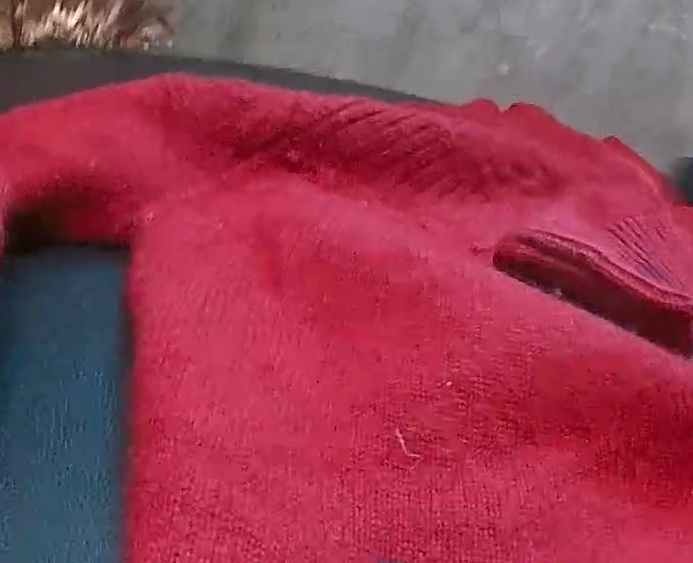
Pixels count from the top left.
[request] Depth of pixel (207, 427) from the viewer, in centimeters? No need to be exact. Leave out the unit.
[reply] 14
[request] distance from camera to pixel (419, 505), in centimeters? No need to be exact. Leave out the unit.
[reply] 13
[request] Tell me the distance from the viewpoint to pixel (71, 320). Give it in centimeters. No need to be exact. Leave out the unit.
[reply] 18
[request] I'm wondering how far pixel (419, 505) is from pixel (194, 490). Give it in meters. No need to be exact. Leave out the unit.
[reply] 0.05
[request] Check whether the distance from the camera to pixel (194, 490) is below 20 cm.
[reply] yes
